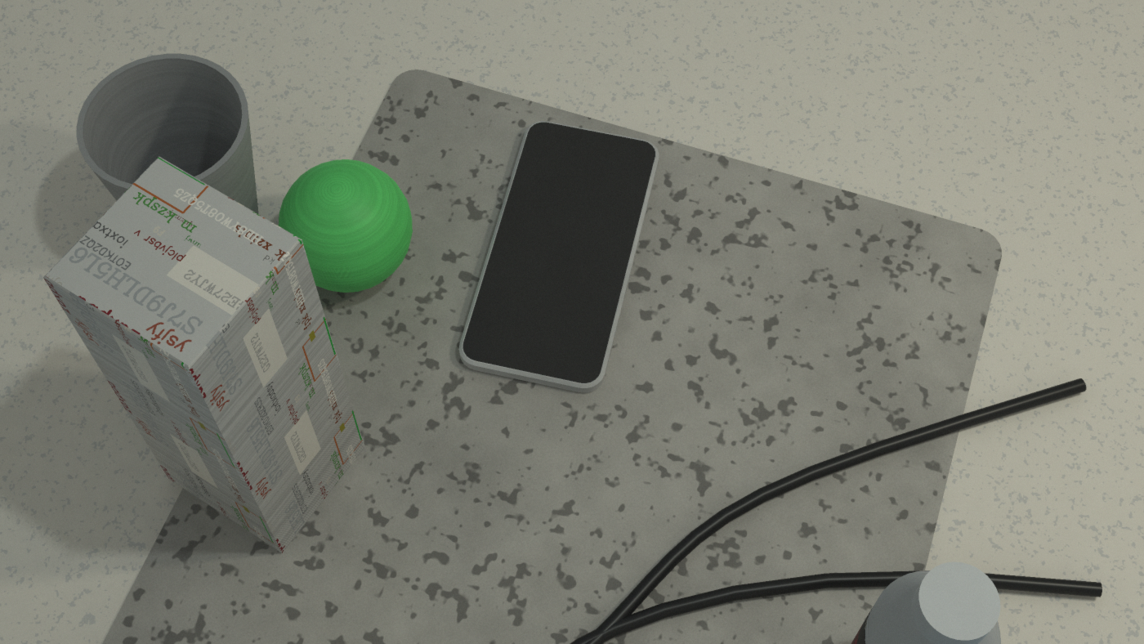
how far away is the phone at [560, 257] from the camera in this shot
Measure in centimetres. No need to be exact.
75 cm
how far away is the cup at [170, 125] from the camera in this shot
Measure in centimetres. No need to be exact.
74 cm
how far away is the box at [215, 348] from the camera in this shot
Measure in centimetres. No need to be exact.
52 cm
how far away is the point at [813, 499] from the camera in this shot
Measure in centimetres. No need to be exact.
70 cm
